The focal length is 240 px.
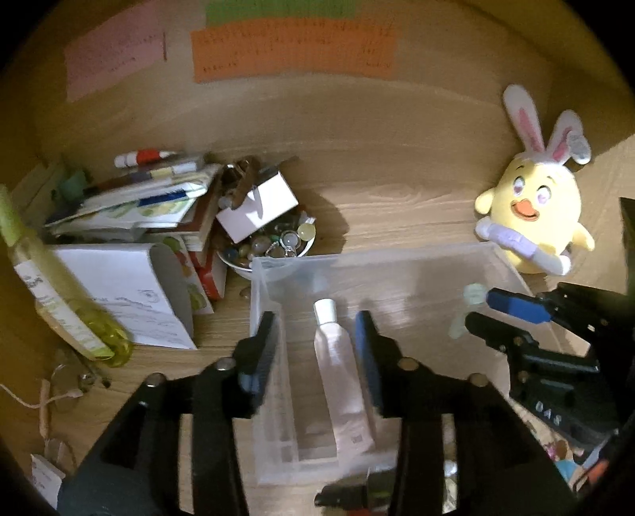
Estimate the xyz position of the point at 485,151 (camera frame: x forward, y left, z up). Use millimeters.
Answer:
(279, -254, 159)

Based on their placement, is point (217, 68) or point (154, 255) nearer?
point (154, 255)

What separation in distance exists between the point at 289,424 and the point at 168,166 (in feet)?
0.838

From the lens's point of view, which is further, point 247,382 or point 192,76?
point 192,76

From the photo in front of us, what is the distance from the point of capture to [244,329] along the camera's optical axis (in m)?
0.233

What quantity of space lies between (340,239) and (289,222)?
0.333 ft

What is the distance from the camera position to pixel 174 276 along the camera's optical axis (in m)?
0.177

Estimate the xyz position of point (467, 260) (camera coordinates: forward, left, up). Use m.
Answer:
(0.234, -0.167, -0.003)

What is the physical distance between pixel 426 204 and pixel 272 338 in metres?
0.316

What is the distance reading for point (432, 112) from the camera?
0.775ft

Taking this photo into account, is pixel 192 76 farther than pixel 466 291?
No

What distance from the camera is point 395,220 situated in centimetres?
34.7

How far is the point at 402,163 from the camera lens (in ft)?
0.933

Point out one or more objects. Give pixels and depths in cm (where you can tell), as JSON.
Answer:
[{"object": "clear plastic bin", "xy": [373, 254]}, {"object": "yellow-green bottle", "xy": [60, 298]}, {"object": "pale green tube", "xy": [468, 310]}, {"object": "white-capped pinkish tube", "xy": [337, 377], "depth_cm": 18.4}]

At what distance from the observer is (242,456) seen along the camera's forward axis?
142mm

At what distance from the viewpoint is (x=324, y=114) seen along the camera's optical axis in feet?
0.752

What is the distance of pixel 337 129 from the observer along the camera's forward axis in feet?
0.799

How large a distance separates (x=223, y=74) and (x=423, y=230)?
0.348 metres
